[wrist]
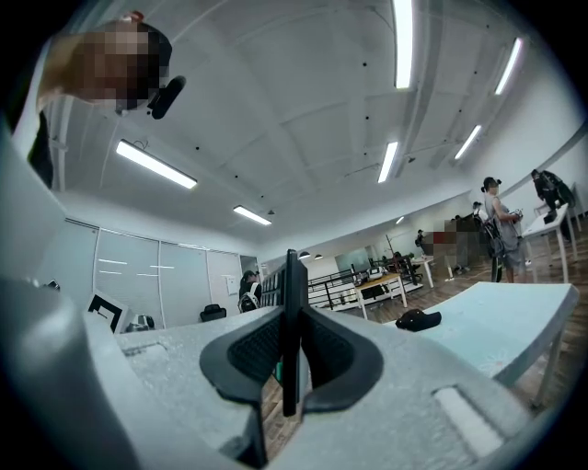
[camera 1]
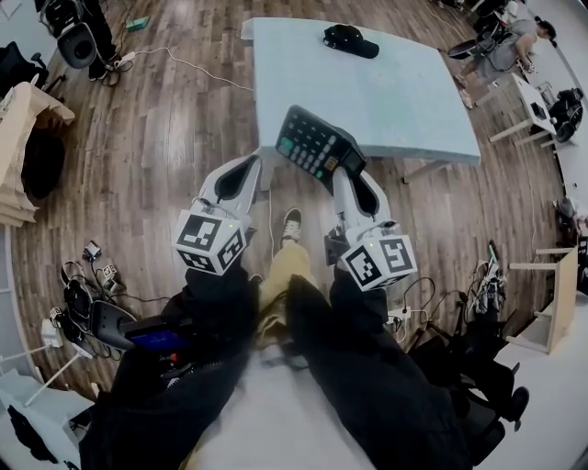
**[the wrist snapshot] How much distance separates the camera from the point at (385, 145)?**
8.8 feet or so.

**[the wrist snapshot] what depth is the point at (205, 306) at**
Estimated at 7.8 feet.

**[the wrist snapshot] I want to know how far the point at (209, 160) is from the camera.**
Maybe 7.5 feet.

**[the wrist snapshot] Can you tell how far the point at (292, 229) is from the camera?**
I'd say 15.3 feet.

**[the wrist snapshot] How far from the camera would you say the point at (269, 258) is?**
Maybe 15.4 feet.

